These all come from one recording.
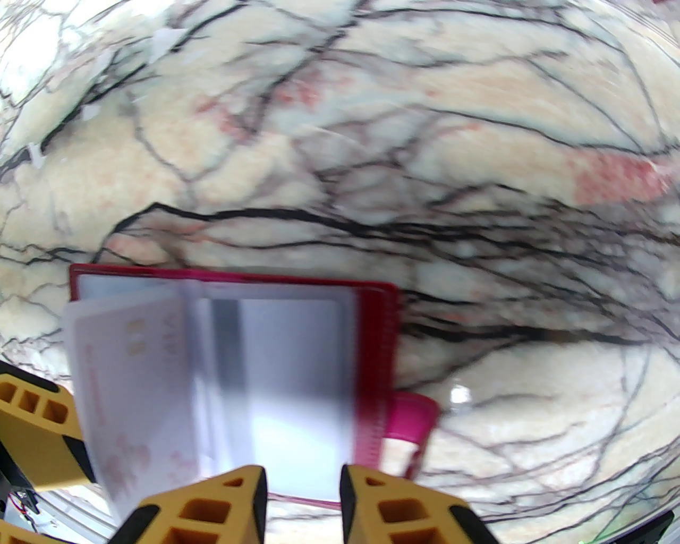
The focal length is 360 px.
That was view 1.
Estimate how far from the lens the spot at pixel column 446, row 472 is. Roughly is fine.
Approximately 125 mm.
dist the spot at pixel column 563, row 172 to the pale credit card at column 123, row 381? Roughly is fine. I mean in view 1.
Approximately 171 mm.
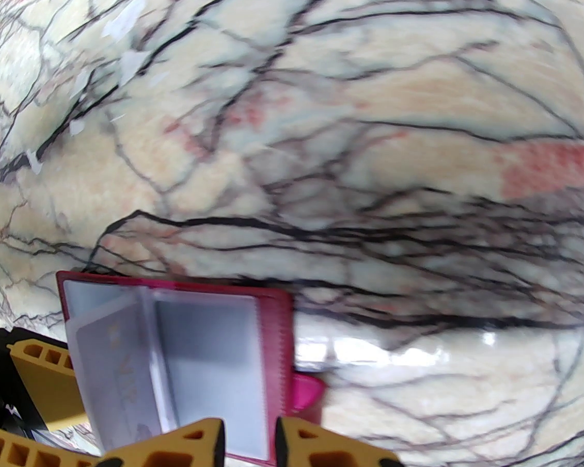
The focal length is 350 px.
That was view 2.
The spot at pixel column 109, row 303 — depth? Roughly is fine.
About 139 mm from the camera.
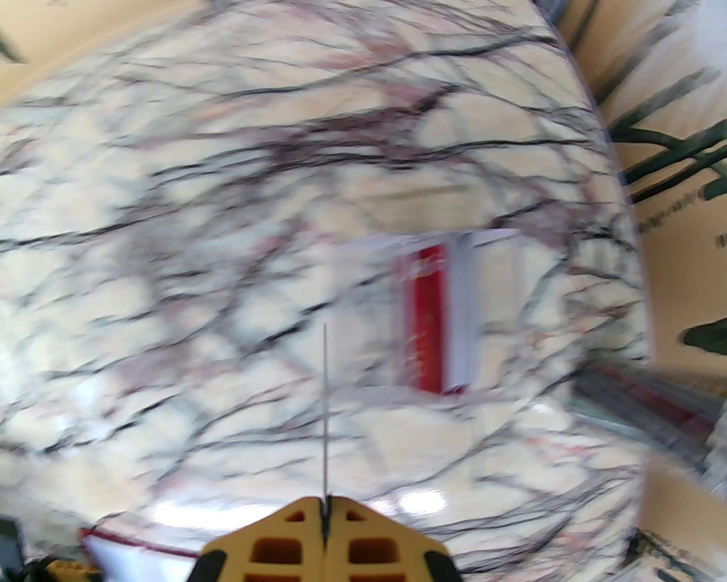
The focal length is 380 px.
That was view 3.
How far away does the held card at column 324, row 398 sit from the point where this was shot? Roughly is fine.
266 mm, roughly.
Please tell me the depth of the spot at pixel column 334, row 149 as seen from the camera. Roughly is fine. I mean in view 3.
It's roughly 279 mm from the lens.
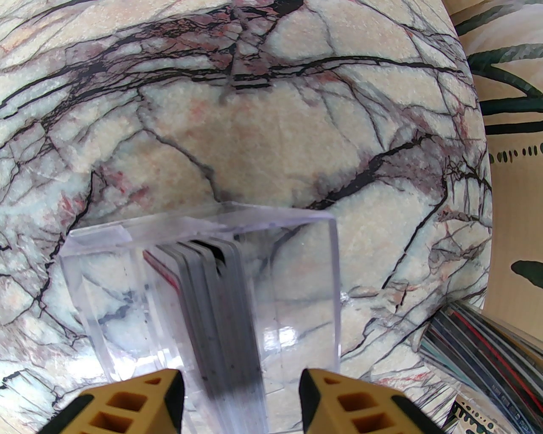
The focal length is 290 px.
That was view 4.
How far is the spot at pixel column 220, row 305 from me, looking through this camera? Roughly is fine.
81 mm.
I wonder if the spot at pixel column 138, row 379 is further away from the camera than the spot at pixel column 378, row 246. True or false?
false
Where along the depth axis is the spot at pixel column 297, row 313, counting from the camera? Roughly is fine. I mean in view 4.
The depth is 160 mm.
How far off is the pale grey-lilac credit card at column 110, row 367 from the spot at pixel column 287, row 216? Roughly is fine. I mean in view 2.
Around 103 mm, point to point.
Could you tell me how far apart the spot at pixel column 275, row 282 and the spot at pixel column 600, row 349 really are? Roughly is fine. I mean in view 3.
Just about 276 mm.
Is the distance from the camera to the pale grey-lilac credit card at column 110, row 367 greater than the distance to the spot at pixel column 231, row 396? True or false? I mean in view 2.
false
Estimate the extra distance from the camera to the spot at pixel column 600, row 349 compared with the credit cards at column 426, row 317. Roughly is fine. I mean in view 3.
Just about 49 mm.
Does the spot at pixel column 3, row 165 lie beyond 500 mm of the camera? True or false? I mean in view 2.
false
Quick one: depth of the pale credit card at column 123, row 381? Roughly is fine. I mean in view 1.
The camera is 99 mm from the pale credit card at column 123, row 381.
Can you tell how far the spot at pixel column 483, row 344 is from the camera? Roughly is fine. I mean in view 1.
The spot at pixel column 483, row 344 sits about 117 mm away.
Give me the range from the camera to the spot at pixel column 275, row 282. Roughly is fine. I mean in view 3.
It's about 274 mm away.
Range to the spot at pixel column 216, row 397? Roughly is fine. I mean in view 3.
Its depth is about 270 mm.
